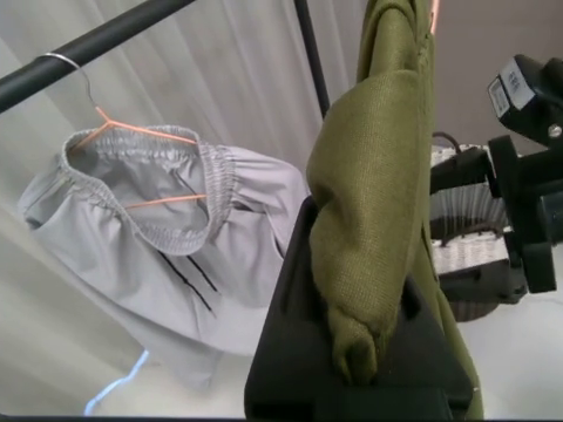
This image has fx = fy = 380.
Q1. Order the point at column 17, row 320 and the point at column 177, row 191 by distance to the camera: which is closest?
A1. The point at column 177, row 191

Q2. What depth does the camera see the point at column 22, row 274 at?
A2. 106.1 centimetres

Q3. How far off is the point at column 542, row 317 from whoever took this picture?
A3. 113.5 centimetres

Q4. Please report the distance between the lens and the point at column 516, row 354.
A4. 108.5 centimetres

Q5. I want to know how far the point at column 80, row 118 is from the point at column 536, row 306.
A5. 145.2 centimetres

